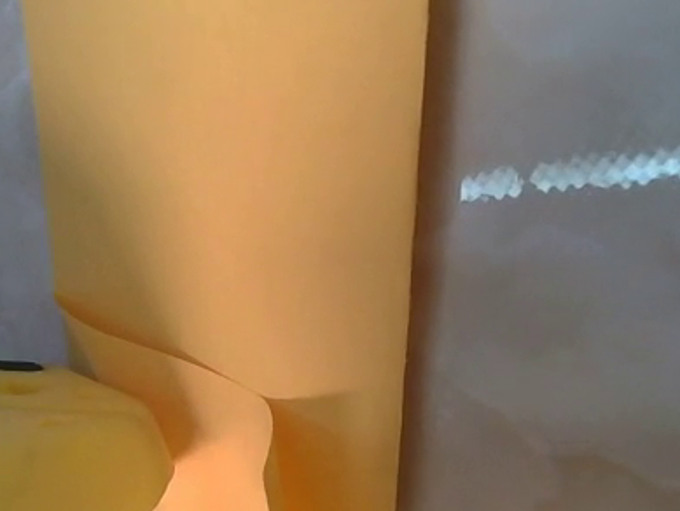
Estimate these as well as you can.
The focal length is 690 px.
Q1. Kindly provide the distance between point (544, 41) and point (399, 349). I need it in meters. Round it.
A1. Around 0.04 meters.

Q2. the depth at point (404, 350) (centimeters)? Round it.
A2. Somewhere near 8 centimeters.

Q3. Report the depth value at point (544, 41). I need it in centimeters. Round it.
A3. Its depth is about 7 centimeters.

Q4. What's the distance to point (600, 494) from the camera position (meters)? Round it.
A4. That's 0.07 meters.

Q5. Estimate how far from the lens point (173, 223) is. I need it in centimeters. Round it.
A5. It's about 11 centimeters away.

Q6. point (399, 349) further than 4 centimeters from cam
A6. Yes.

